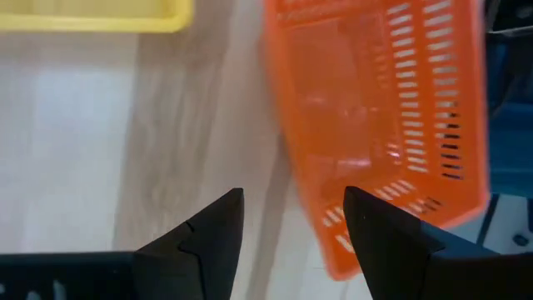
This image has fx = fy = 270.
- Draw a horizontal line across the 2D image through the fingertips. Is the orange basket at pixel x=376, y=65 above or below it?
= above
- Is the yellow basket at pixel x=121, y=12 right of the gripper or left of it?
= left
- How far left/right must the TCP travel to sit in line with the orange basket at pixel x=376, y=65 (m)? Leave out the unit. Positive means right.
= 0.066
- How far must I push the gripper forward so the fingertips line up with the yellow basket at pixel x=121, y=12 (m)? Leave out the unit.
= 0.060
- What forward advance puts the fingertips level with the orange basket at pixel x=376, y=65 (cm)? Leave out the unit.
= 10.4
